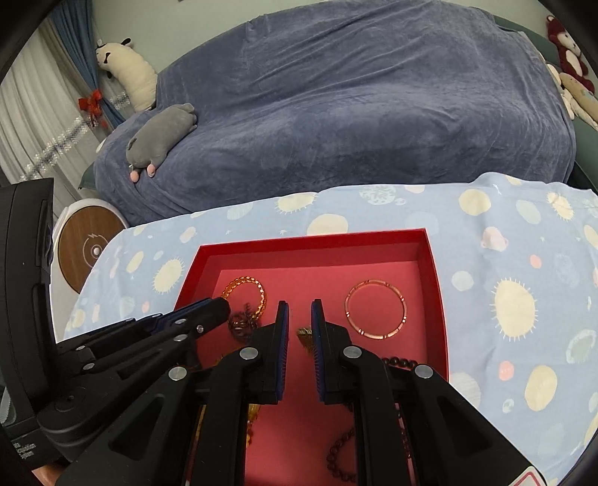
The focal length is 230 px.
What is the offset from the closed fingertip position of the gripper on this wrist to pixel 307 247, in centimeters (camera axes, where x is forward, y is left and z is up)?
(9.7, -0.6, 4.1)

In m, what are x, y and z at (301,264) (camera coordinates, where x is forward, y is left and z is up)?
(0.248, -0.002, -0.013)

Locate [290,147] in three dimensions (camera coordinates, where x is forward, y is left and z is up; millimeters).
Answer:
(665, 30, 320)

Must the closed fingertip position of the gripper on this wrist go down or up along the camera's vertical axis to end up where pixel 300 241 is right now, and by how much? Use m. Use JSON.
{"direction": "up", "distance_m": 0.046}

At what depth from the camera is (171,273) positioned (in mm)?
318

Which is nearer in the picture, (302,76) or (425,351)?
(425,351)

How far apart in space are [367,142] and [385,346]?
60.2cm

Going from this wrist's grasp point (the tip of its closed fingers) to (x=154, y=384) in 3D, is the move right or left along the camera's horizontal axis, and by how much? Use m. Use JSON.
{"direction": "left", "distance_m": 0.048}

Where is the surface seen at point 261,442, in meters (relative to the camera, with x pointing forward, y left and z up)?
(0.150, 0.034, -0.167)

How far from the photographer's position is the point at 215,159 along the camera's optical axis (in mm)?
740

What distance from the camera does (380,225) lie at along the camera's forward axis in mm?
262

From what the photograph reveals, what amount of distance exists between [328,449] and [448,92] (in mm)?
991

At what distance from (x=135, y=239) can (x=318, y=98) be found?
0.751 m

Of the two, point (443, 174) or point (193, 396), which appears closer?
point (193, 396)

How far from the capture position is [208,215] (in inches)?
15.04

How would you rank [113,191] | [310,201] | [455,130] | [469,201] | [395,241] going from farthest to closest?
[113,191]
[455,130]
[310,201]
[469,201]
[395,241]

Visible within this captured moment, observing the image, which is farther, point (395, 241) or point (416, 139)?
point (416, 139)

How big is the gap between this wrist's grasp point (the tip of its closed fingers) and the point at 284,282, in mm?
121

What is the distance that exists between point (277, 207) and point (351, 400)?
30.0 cm

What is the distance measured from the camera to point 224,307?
15.6 centimetres

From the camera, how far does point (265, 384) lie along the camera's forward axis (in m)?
0.063

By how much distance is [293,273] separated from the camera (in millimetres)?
252

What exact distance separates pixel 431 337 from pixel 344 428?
10.1 centimetres

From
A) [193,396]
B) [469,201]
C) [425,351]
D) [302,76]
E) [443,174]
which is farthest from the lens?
[302,76]

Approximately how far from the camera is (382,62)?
2.169 ft

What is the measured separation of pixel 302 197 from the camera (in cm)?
33.3

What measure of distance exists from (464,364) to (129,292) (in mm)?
476
